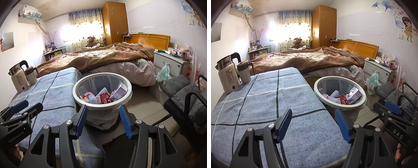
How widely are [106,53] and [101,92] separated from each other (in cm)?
93.9

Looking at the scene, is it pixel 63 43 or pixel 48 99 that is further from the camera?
pixel 63 43

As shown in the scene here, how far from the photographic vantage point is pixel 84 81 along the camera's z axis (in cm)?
38.9

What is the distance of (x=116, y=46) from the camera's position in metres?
1.682

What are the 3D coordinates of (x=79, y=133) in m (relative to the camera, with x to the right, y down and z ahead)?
(-0.024, 0.046, 0.068)

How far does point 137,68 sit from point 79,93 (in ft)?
2.186

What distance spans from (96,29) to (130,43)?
54.55 inches

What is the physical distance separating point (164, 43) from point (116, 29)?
1437mm

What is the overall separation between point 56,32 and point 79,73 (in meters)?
2.708

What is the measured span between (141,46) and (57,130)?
57.82 inches

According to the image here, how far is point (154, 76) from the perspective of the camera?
73.8cm

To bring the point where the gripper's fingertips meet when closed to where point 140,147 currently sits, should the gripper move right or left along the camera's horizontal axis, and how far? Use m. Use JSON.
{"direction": "right", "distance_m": 0.028}

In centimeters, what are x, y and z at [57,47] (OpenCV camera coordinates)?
(-166.1, -143.4, 230.3)

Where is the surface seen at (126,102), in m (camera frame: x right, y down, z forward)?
(0.076, 0.049, 0.243)

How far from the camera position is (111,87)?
1.390 ft

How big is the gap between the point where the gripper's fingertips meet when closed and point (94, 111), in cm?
12.6

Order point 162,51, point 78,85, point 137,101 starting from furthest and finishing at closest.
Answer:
point 137,101 > point 162,51 > point 78,85

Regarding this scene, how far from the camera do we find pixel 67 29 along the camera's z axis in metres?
2.041

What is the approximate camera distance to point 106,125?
26.2 centimetres

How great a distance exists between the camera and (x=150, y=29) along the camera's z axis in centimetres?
101.5

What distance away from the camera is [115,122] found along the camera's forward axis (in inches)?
10.30

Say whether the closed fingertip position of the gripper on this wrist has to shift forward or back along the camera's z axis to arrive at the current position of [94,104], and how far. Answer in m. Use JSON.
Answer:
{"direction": "forward", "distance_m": 0.105}

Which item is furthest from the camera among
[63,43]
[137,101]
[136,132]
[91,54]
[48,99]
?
[63,43]

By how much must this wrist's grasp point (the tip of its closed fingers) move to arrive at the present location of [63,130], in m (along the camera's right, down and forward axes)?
(-0.038, 0.004, -0.069)

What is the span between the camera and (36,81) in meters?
0.463

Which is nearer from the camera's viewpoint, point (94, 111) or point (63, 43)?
point (94, 111)

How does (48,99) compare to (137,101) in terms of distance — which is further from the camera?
(137,101)
